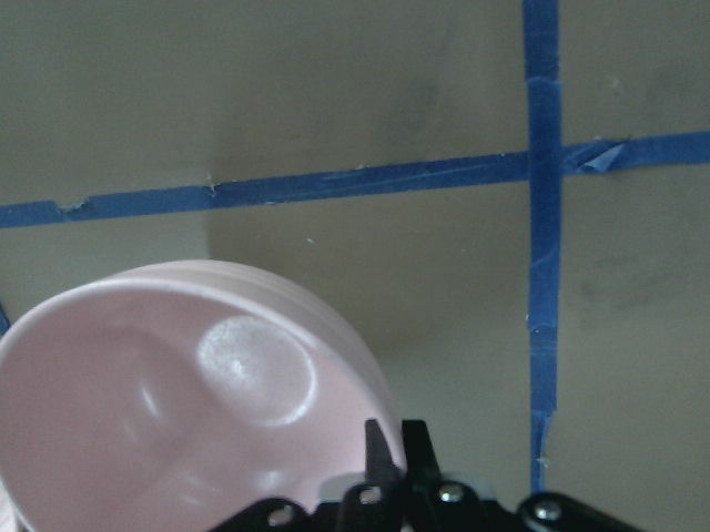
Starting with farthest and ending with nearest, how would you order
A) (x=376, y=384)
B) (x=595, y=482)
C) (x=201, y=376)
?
1. (x=595, y=482)
2. (x=201, y=376)
3. (x=376, y=384)

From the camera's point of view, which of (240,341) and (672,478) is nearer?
(240,341)

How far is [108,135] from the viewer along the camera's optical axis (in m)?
0.190

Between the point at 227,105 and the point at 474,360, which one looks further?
the point at 474,360

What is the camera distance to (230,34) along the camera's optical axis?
16.7 cm

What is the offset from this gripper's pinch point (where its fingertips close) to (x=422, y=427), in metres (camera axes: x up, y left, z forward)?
(0.014, -0.006, -0.018)

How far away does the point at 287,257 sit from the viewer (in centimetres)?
19.7

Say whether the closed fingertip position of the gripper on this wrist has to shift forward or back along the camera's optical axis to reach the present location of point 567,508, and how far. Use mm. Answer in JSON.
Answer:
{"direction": "back", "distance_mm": 53}

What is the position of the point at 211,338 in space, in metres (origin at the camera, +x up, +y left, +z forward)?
(-0.025, 0.051, 0.181)

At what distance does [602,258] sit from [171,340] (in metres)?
0.150

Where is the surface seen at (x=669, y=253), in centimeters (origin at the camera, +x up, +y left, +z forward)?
(0.5, -10.3, 17.0)

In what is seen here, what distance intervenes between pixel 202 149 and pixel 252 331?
0.068 metres

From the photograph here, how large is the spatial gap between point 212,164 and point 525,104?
109mm

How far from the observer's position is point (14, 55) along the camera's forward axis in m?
0.184

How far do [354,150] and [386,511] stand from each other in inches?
4.48

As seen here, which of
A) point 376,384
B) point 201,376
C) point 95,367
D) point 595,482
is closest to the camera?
point 376,384

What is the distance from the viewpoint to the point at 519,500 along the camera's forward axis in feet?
0.361

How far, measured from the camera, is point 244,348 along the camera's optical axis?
0.602ft

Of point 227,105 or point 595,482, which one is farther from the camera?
point 595,482

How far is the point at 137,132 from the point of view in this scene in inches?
7.37

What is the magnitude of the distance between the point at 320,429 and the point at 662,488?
143 millimetres

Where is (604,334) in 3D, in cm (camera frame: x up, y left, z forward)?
(-2.4, -8.9, 18.6)

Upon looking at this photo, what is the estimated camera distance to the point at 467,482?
11.8 cm

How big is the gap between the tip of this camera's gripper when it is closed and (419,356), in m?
0.051

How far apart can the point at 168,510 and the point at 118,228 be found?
108 millimetres

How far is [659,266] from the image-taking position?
0.564 ft

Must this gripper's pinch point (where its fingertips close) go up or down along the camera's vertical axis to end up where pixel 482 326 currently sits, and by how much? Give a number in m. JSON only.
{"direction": "up", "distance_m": 0.036}
